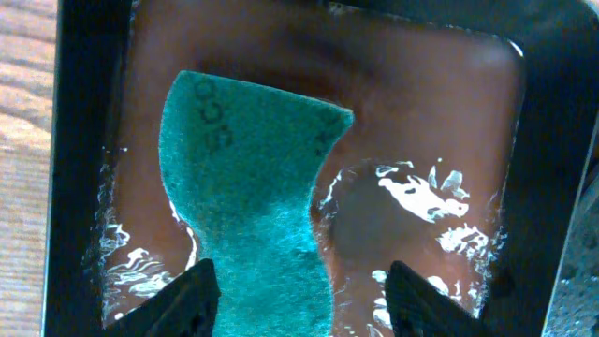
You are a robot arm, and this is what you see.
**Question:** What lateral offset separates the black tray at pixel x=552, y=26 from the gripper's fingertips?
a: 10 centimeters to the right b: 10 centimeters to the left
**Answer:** a

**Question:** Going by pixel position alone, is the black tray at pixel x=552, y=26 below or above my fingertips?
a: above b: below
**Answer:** a

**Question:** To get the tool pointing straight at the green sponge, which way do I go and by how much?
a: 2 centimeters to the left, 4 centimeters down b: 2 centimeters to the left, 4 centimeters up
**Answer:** b

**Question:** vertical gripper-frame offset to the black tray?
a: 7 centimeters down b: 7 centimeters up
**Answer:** b

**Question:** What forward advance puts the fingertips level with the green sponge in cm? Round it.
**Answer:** 3 centimeters

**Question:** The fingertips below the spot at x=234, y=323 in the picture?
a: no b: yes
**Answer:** a

